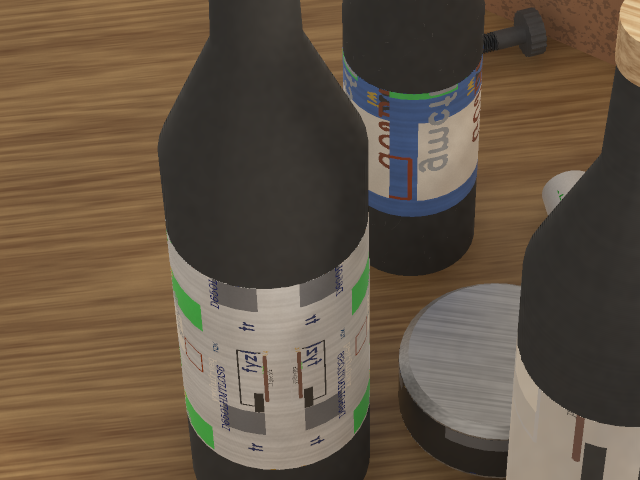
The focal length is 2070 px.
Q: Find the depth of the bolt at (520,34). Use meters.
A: Around 1.035 metres
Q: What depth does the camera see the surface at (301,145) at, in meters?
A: Around 0.713 metres
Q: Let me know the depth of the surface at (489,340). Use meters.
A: Around 0.877 metres
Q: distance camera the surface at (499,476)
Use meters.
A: Around 0.866 metres
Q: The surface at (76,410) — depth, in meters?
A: Around 0.901 metres
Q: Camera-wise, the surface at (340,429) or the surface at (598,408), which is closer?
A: The surface at (598,408)
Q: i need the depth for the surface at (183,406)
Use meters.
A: Around 0.901 metres
